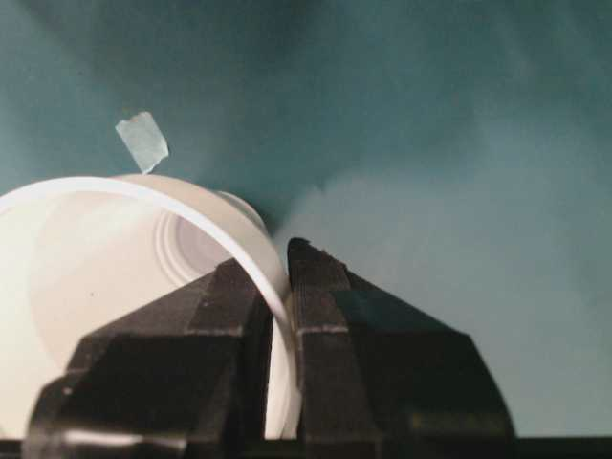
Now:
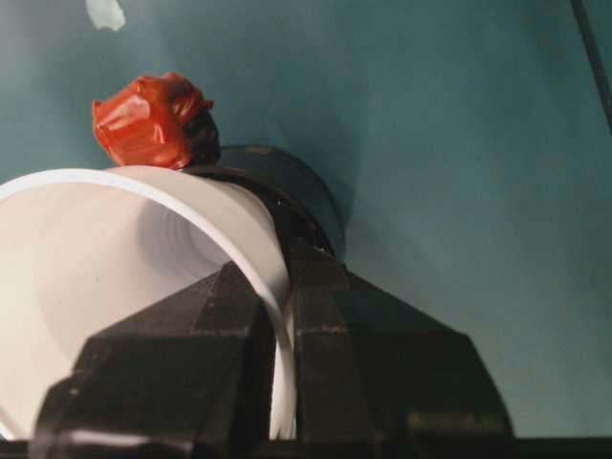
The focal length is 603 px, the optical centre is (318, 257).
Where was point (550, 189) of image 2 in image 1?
out of view
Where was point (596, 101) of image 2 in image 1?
out of view
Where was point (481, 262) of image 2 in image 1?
out of view
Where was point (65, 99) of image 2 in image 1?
out of view
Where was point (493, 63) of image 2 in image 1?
out of view
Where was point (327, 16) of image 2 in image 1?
out of view
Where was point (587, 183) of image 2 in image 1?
out of view
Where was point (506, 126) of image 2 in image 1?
out of view
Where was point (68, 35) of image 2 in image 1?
out of view
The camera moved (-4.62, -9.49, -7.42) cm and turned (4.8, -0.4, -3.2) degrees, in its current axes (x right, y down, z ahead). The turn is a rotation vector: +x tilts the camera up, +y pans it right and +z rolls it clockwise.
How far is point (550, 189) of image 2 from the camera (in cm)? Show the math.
Same point in image 1: out of view, so can't triangulate
Depth by eye ≈ 22.3 cm
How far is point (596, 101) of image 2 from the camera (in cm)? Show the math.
Same point in image 1: out of view, so can't triangulate
Depth by eye ≈ 21.2 cm
